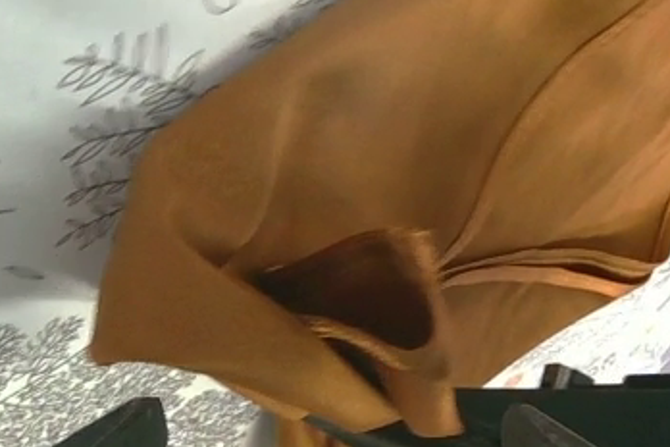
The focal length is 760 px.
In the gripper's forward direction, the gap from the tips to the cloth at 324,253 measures 4.8 cm.
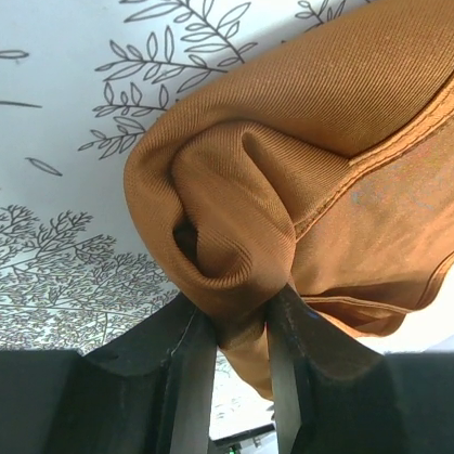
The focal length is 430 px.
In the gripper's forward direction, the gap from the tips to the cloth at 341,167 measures 1.0 cm.
